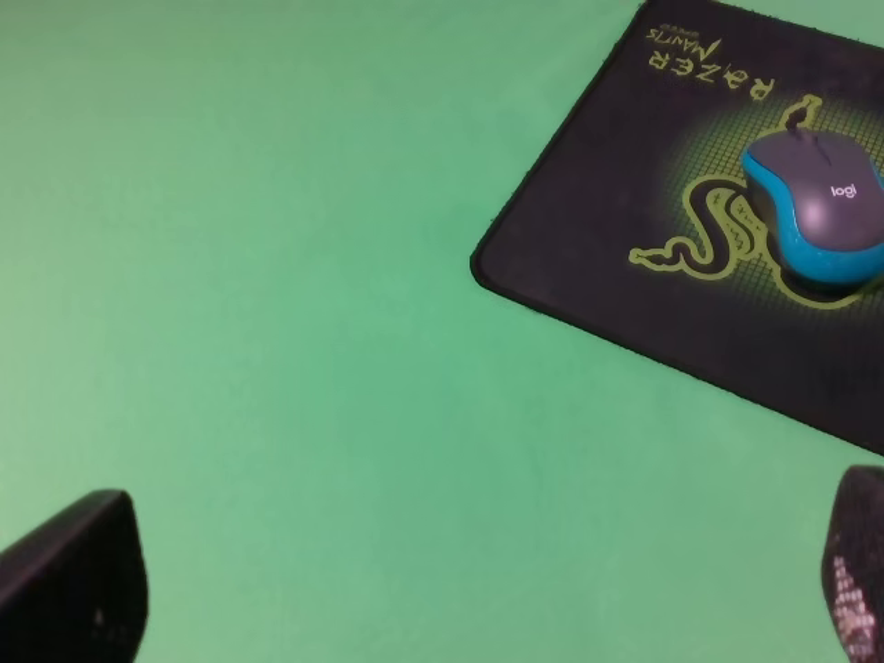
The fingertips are 0.23 meters off the work surface.
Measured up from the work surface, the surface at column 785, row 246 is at 0.02 meters.
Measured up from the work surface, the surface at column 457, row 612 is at 0.00 meters.
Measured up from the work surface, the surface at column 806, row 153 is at 0.04 meters.
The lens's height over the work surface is 0.35 meters.
